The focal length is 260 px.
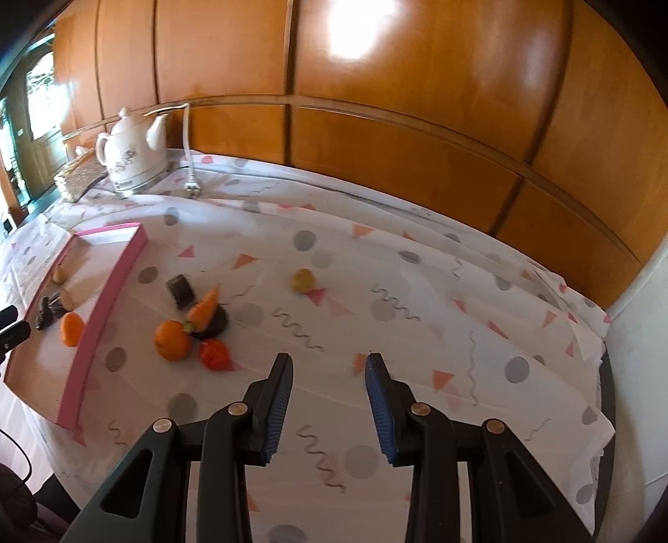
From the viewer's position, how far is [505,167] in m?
0.28

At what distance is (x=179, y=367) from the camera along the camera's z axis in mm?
214

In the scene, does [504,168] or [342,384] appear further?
[504,168]

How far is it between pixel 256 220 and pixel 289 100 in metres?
0.22

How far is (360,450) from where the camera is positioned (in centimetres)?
18.9

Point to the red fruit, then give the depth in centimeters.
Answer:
(214, 355), 20.9 centimeters

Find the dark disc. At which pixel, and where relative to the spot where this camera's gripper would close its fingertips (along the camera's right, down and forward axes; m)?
(215, 323), offset (-0.111, -0.005, 0.102)

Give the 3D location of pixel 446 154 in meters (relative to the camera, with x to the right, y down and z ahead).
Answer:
(0.175, -0.203, 0.313)

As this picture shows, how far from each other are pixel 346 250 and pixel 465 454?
0.29 meters

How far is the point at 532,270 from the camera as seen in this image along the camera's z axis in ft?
1.10

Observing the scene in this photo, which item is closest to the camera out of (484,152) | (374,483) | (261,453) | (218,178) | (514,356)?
(261,453)

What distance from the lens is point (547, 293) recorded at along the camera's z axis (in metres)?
0.30

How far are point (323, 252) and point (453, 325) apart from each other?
0.18 m

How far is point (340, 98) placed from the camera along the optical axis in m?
0.31

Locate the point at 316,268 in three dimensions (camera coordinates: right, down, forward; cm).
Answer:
(-1.5, -2.8, 31.5)

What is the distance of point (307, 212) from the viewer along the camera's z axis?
331 millimetres

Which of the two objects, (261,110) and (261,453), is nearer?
(261,453)

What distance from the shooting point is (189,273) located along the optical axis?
287mm

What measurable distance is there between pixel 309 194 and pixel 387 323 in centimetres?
24.2
